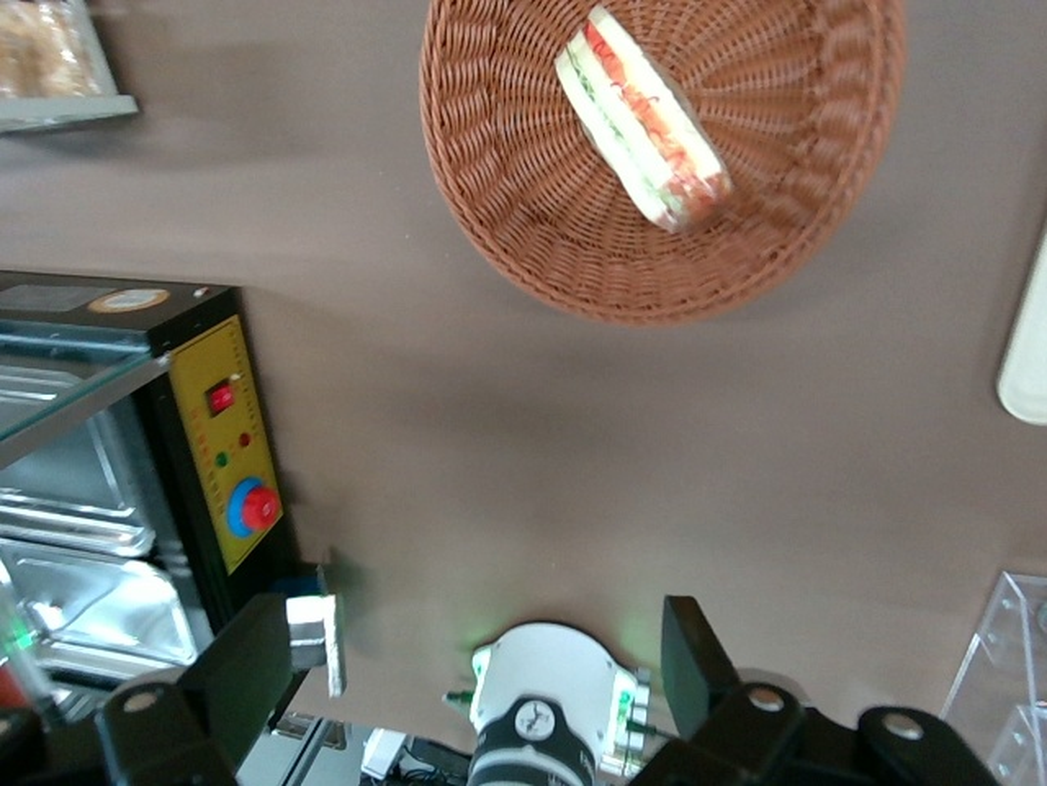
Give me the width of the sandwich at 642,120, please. approximately 5.5cm
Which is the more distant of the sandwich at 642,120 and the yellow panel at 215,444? the yellow panel
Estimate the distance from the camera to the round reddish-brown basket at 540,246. approximately 47.8cm
